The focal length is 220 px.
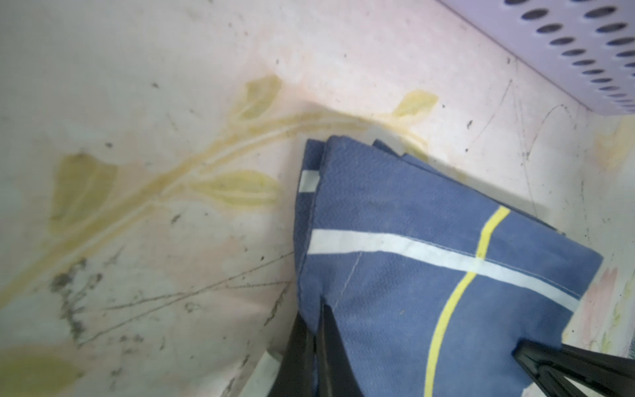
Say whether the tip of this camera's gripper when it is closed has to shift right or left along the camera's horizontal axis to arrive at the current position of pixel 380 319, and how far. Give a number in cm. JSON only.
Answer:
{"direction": "right", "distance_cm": 3.1}

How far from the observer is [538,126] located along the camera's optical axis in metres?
0.153

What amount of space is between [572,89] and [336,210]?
0.197 metres

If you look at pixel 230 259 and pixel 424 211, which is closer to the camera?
pixel 230 259

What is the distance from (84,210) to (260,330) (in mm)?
69

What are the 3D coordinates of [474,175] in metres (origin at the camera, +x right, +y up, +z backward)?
(0.094, 0.010, -0.130)

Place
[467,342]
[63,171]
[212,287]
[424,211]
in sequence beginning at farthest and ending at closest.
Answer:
1. [467,342]
2. [424,211]
3. [212,287]
4. [63,171]

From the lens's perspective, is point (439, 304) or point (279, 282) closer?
point (279, 282)

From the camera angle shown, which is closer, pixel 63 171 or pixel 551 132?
pixel 63 171

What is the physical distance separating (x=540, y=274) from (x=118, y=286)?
236 millimetres

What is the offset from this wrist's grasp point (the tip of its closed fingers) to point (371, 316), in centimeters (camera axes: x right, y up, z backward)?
(2.6, -0.1, -0.5)

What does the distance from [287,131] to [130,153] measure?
0.156ft

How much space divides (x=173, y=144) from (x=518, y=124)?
19.1 centimetres

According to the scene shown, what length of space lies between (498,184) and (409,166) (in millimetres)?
85

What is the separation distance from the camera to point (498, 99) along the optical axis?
130 millimetres

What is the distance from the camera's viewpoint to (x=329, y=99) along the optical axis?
3.41 inches

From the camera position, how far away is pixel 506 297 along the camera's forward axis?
0.147 meters

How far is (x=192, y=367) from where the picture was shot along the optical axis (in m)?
0.080

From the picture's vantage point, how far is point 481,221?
0.127m

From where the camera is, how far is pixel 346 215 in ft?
0.299

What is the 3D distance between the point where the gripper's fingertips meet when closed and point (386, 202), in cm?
5.7

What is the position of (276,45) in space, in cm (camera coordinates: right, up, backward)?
(-1.3, 4.7, -7.6)

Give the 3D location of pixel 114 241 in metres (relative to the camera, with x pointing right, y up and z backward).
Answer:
(-0.058, -0.013, -0.065)

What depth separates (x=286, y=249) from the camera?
0.089m

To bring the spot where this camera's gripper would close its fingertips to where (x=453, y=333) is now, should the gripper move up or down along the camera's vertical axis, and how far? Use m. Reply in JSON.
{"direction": "down", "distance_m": 0.026}

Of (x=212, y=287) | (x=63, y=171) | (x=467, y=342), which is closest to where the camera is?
(x=63, y=171)

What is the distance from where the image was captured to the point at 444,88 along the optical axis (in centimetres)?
11.1
